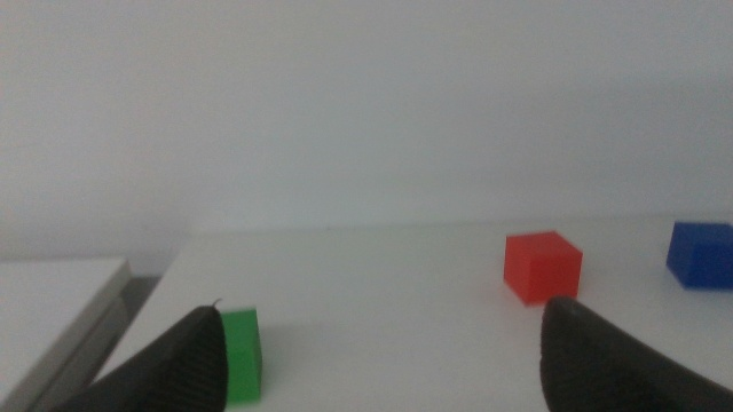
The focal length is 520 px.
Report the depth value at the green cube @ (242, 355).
35.4 centimetres

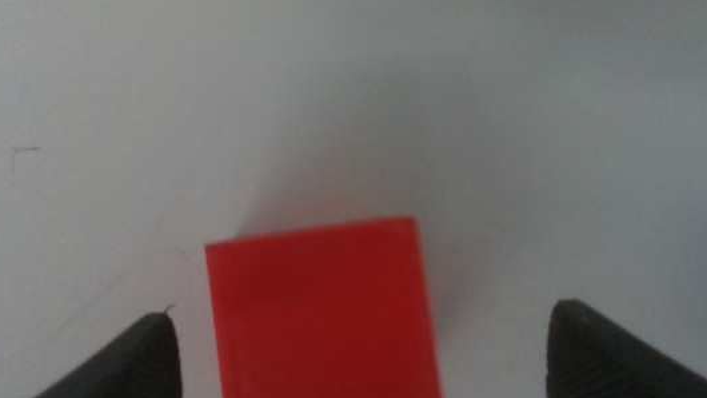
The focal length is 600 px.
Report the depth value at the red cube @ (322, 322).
14.7 centimetres

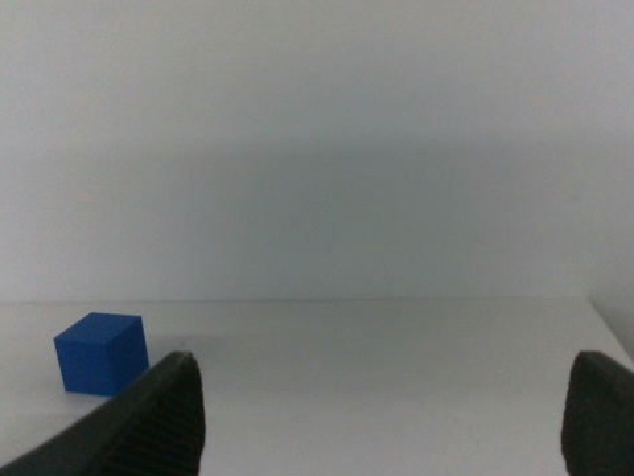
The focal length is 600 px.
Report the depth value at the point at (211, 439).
44.5 centimetres

